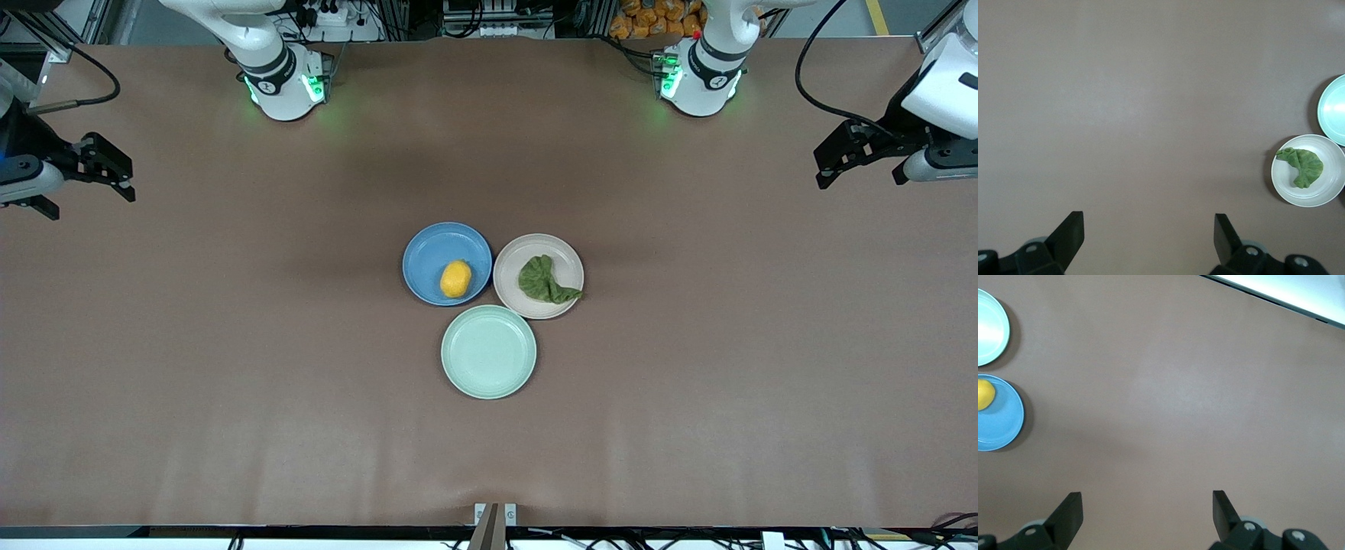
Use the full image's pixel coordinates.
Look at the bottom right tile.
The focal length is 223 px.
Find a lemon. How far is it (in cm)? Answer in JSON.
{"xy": [984, 395], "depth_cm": 54.2}
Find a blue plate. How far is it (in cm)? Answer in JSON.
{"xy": [1003, 425], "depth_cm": 58.5}
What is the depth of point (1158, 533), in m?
0.635
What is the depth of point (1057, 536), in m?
0.114
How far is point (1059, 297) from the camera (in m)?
0.593
